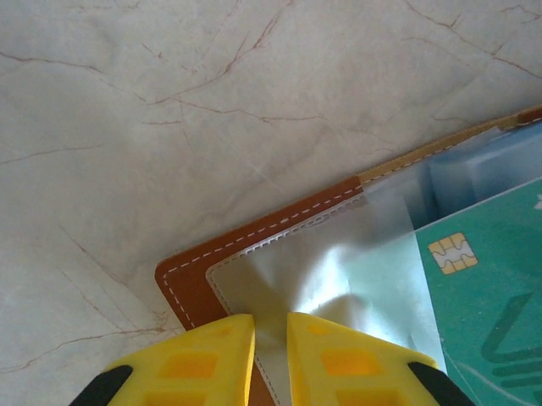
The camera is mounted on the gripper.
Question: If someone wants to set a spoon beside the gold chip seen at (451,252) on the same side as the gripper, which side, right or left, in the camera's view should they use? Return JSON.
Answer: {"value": "left"}

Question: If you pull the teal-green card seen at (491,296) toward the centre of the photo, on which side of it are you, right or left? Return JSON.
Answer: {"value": "left"}

